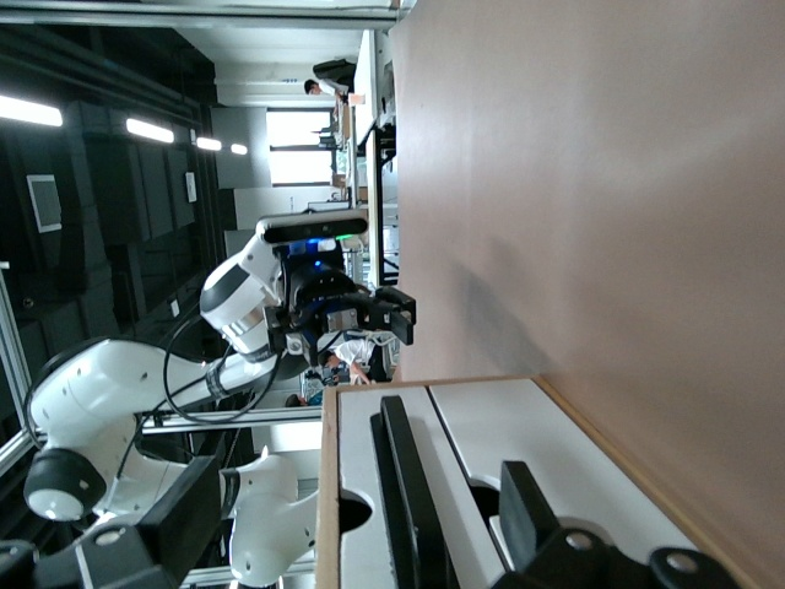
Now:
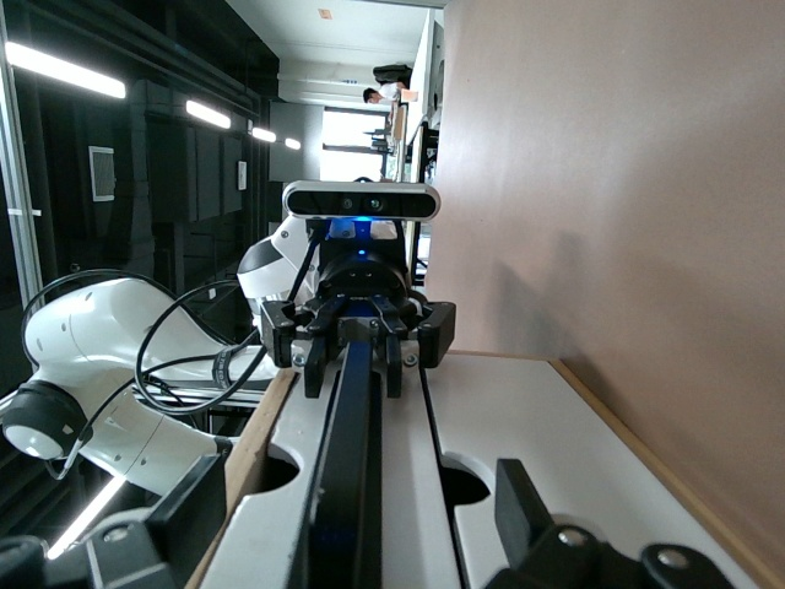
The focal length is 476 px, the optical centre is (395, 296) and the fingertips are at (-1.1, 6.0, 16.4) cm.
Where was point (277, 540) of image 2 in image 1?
[378, 563]
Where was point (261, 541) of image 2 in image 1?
[368, 566]
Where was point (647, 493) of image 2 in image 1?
[624, 492]
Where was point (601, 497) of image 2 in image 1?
[591, 497]
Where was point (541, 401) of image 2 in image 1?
[531, 417]
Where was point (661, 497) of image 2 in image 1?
[636, 495]
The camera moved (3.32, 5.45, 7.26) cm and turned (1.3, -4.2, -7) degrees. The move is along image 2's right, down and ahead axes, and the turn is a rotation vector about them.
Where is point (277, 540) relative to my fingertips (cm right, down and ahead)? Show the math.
In image 1: (378, 563)
Lens distortion: small
With the camera's turn undone = (378, 563) rotated by (-1.3, 4.2, 7) degrees = (379, 575)
Disparity in x = 379 − 277 = 102 px
Pixels from centre = 379 − 395 = -16 px
Depth = (focal length × move right − pixels from centre × move ahead) ÷ disparity = (476 × 3.32 − (-16) × 7.26) ÷ 102 = (1580.32 − (-116.16)) ÷ 102 = 1696.48 ÷ 102 = 16.6 cm
Right of the camera = (x − centre x) × depth ÷ focal length = (277 − 395) × 16.6 ÷ 476 = -4.1 cm
Down from the camera = (y − centre y) × depth ÷ focal length = (540 − 296) × 16.6 ÷ 476 = 8.5 cm
From the fingertips = (right, down, depth) − fingertips = (-4.1, 8.5, 16.6) − (-1.1, 6.0, 16.4) = (-3.0, 2.5, 0.2) cm
If I closed now, would that point be between the fingertips? no
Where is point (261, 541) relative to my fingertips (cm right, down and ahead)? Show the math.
In image 1: (368, 566)
Lens distortion: small
With the camera's turn undone = (368, 566) rotated by (-1.3, 4.2, 7) degrees = (369, 576)
Disparity in x = 369 − 261 = 108 px
Pixels from centre = 369 − 395 = -26 px
Depth = (focal length × move right − pixels from centre × move ahead) ÷ disparity = (476 × 3.32 − (-26) × 7.26) ÷ 108 = (1580.32 − (-188.76)) ÷ 108 = 1769.08 ÷ 108 = 16.4 cm
Right of the camera = (x − centre x) × depth ÷ focal length = (261 − 395) × 16.4 ÷ 476 = -4.6 cm
Down from the camera = (y − centre y) × depth ÷ focal length = (541 − 296) × 16.4 ÷ 476 = 8.4 cm
From the fingertips = (right, down, depth) − fingertips = (-4.6, 8.4, 16.4) − (-1.1, 6.0, 16.4) = (-3.5, 2.4, 0.0) cm
If I closed now, would that point be between the fingertips? no
